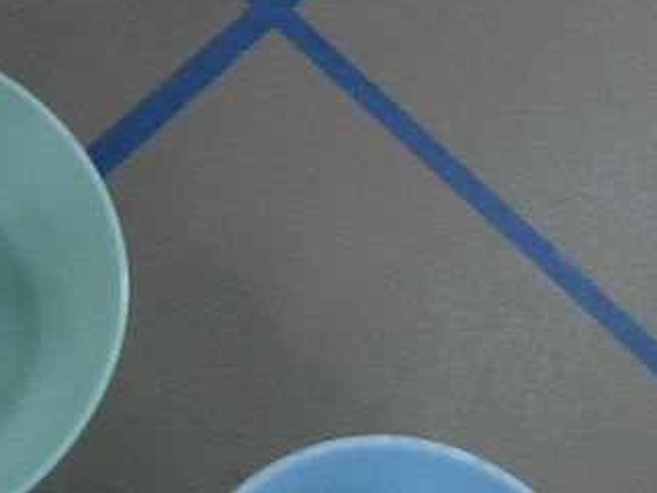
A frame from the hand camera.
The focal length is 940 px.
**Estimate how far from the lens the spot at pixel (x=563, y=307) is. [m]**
0.306 m

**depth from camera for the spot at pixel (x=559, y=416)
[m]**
0.292 m

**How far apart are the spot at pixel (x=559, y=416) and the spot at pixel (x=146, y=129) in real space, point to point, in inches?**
6.0 in

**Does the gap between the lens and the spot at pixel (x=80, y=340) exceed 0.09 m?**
Yep

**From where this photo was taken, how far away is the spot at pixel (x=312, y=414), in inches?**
10.4 in

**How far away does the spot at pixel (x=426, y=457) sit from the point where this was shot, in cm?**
16.2 cm

